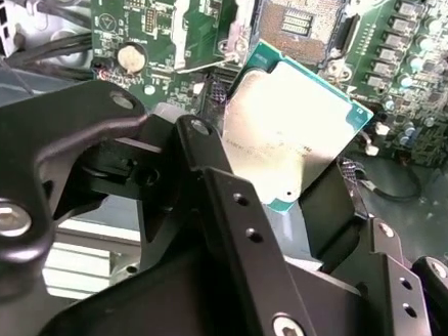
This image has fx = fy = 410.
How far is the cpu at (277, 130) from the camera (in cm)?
15.2
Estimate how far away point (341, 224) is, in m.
0.136
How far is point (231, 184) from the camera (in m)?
0.095
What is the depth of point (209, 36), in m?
0.291
